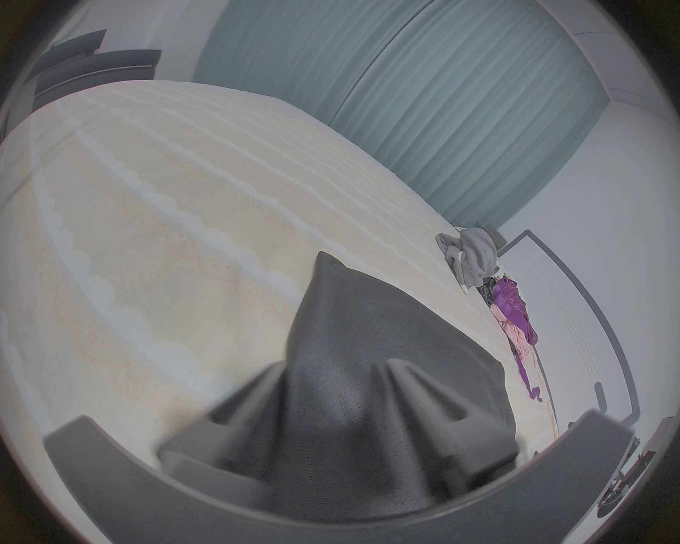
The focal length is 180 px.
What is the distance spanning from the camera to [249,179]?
0.177 metres

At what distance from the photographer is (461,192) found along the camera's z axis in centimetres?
128.8

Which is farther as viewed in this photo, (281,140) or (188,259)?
(281,140)

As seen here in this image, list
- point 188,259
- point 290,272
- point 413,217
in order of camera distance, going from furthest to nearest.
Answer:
point 413,217 → point 290,272 → point 188,259

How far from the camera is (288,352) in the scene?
3.62 inches

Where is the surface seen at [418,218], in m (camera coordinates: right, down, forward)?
(0.243, -0.166, 0.530)

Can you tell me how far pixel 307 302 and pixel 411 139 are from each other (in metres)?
1.549

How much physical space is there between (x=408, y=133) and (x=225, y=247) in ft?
5.071

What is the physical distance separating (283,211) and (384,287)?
12.2cm

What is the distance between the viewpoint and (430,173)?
1264 mm

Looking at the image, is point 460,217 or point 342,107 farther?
point 460,217

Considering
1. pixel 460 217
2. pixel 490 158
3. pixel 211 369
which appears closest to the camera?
pixel 211 369

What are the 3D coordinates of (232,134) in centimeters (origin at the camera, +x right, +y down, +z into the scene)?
(-16.8, -21.7, 22.2)

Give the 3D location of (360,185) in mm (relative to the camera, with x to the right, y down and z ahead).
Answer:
(46, -195, 388)

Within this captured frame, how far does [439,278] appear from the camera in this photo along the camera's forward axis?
0.317 metres

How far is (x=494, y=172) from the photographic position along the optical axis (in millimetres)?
1095

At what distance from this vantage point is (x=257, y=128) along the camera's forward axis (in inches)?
11.54

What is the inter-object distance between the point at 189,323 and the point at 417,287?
244 millimetres

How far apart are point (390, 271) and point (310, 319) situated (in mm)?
148

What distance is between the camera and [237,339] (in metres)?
0.088

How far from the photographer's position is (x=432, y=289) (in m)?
0.269

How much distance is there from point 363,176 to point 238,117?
34.1 cm

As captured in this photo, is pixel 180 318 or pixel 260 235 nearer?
pixel 180 318
